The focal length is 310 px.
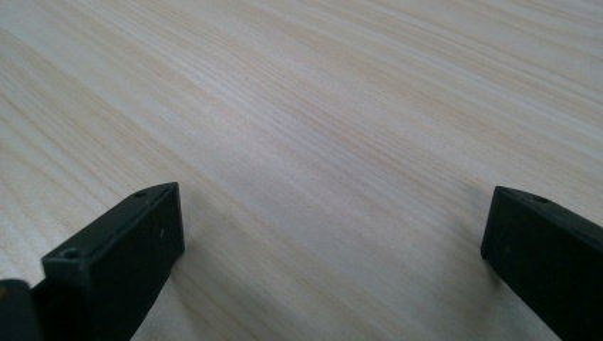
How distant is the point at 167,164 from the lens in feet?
0.363

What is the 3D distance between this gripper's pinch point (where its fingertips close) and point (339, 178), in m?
0.007

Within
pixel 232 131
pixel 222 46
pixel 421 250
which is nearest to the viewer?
pixel 421 250

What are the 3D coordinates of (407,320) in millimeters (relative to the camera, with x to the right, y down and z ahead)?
(30, 43, 87)

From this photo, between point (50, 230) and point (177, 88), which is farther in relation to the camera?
point (177, 88)

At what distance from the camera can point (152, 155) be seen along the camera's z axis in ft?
0.368

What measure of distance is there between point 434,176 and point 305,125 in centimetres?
5.0

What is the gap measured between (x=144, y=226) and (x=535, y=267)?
0.277 ft

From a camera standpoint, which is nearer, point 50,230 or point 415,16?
point 50,230

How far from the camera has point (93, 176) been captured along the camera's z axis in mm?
109

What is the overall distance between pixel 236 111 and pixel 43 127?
2.94 inches

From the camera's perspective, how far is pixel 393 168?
0.109 metres

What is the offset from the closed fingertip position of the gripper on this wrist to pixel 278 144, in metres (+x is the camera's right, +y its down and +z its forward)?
(-0.017, -0.016, 0.002)

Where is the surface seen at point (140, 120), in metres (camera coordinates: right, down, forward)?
(-0.062, -0.020, 0.119)

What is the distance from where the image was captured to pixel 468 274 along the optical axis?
93 mm

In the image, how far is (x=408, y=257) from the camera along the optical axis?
0.095 m

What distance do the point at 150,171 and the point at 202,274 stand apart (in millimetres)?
43

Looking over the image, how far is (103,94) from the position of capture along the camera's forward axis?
12.5cm

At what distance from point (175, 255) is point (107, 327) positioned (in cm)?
3.3

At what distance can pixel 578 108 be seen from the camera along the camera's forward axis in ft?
0.396

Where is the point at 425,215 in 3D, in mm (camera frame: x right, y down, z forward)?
(41, 15, 102)

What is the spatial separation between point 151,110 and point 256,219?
6.3 cm

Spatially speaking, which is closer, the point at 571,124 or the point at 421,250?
the point at 421,250

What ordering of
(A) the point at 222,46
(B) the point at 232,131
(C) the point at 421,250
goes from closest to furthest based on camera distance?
(C) the point at 421,250, (B) the point at 232,131, (A) the point at 222,46

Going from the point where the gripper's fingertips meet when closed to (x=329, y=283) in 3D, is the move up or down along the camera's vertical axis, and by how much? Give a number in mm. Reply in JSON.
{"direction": "down", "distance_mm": 27}

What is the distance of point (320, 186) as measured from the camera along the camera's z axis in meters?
0.106

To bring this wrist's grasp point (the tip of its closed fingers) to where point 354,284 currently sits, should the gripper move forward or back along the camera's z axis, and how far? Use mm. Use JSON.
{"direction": "back", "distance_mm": 21}
